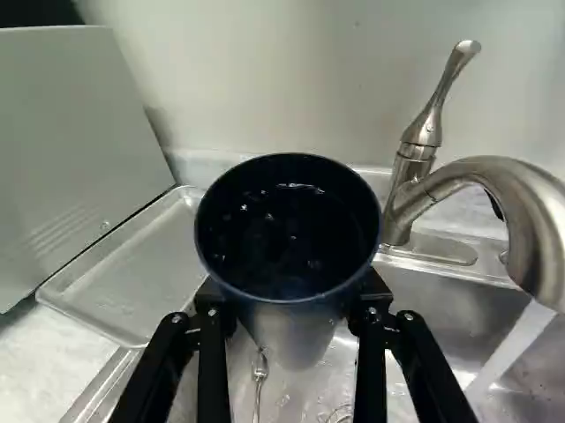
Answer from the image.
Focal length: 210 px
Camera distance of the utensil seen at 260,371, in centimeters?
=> Approximately 39.8 centimeters.
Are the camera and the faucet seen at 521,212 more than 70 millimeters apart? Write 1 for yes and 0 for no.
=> 1
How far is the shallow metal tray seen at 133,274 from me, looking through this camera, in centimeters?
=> Approximately 33.9 centimeters.
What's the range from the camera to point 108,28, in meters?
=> Approximately 0.318 meters.
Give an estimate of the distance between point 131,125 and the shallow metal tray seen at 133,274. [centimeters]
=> Approximately 26.9 centimeters.
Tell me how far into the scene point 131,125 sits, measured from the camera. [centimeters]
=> Approximately 38.4 centimeters.
